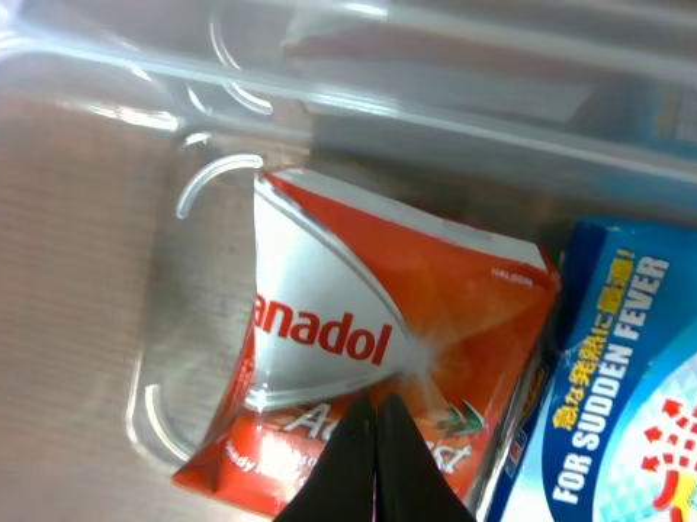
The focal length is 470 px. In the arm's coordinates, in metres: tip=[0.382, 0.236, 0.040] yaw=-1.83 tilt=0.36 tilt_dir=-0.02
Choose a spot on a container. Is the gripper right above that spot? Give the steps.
Container: at (516, 113)
Going straight down, the gripper lands at: (388, 361)
Gap right in the picture ≈ 0.036 m
Gap up in the picture ≈ 0.073 m
Picture right, in the arm's axes = (cos(yaw), sin(yaw)) = (cos(-1.83), sin(-1.83)) = (-0.256, -0.967)
Picture up, in the arm's axes = (-sin(yaw), cos(yaw)) = (0.967, -0.256)
Move = gap right × picture right + gap up × picture up = 0.036 × (-0.256, -0.967) + 0.073 × (0.967, -0.256) = (0.061, -0.053) m
Target = tip + move = (0.382, 0.236) + (0.061, -0.053) = (0.443, 0.183) m
Distance to move = √(0.061² + (-0.053)²) = 0.081 m
Lined up (within 0.02 m)? 0.081 ≥ 0.02, so no
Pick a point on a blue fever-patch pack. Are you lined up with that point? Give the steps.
Blue fever-patch pack: at (684, 428)
Going straight down, the gripper lands at: (388, 361)
Gap right in the picture ≈ 0.069 m
Gap up in the picture ≈ -0.004 m
Picture right, in the arm's axes = (cos(yaw), sin(yaw)) = (cos(-1.83), sin(-1.83)) = (-0.256, -0.967)
Picture up, in the arm's axes = (-sin(yaw), cos(yaw)) = (0.967, -0.256)
Move = gap right × picture right + gap up × picture up = 0.069 × (-0.256, -0.967) + (-0.004) × (0.967, -0.256) = (-0.022, -0.066) m
Target = tip + move = (0.382, 0.236) + (-0.022, -0.066) = (0.360, 0.170) m
Distance to move = √((-0.022)² + (-0.066)²) = 0.070 m
Lined up (within 0.02 m)? 0.070 ≥ 0.02, so no
